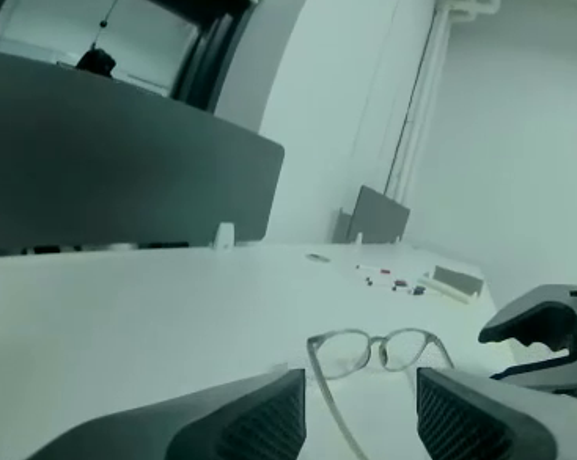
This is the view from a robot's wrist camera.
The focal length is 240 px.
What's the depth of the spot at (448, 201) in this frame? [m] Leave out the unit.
1.390
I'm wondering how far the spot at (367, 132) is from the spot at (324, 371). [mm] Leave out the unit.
1135
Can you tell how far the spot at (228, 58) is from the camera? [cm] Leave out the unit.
73.8
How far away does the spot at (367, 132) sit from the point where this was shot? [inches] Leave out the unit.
43.0
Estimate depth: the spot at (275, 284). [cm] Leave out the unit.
41.2
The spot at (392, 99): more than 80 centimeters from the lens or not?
Yes.
